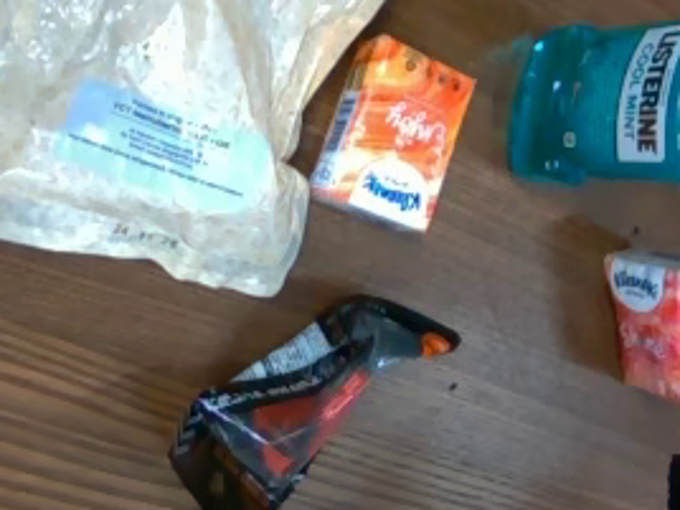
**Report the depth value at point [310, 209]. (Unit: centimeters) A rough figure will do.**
37 centimeters, roughly.

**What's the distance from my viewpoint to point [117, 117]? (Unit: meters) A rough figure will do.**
Around 0.30 meters.

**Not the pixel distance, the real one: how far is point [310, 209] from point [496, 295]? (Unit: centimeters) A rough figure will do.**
approx 11 centimeters

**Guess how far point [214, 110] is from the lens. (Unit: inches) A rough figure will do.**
Approximately 12 inches.

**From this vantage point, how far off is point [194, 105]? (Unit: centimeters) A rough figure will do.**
31 centimeters or so.

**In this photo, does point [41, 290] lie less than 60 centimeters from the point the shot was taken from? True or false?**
true

